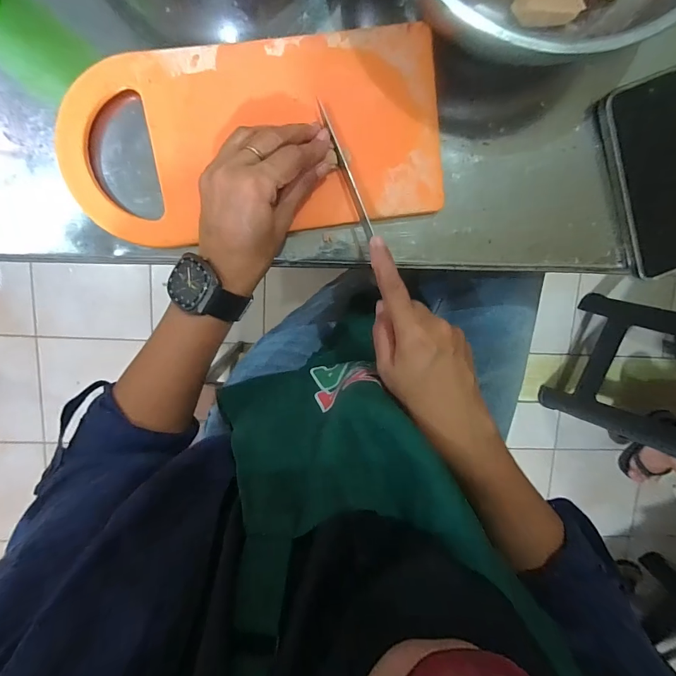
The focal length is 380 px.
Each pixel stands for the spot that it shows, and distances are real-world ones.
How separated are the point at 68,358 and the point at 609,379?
1590 millimetres

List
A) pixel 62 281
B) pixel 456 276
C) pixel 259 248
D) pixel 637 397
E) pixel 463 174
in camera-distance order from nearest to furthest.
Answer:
pixel 259 248
pixel 463 174
pixel 456 276
pixel 62 281
pixel 637 397

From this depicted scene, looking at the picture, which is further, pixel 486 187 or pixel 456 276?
pixel 456 276

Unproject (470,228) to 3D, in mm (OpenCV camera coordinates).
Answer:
(119, -98, 337)

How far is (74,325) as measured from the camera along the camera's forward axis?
39.79 inches

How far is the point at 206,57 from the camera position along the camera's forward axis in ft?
0.95

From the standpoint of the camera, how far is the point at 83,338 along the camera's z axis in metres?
1.02

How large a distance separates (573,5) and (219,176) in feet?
1.01

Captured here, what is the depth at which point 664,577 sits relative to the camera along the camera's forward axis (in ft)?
3.94

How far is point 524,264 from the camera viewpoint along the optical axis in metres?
0.35

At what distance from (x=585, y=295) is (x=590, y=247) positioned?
870mm

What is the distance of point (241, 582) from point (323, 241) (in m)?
0.26

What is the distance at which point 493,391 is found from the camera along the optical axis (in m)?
0.46

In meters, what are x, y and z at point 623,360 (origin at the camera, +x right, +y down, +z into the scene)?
(0.878, 0.069, 1.152)

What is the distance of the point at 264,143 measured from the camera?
26.5cm

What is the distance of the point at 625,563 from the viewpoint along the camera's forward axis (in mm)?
1289

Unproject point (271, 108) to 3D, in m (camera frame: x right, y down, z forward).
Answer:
(-0.053, -0.184, 0.301)

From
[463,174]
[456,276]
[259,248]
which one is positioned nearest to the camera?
[259,248]

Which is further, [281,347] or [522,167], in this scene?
[281,347]

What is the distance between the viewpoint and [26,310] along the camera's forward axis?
0.99 m

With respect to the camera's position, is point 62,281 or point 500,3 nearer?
point 500,3

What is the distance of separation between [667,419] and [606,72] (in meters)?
0.90

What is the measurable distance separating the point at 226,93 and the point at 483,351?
367mm
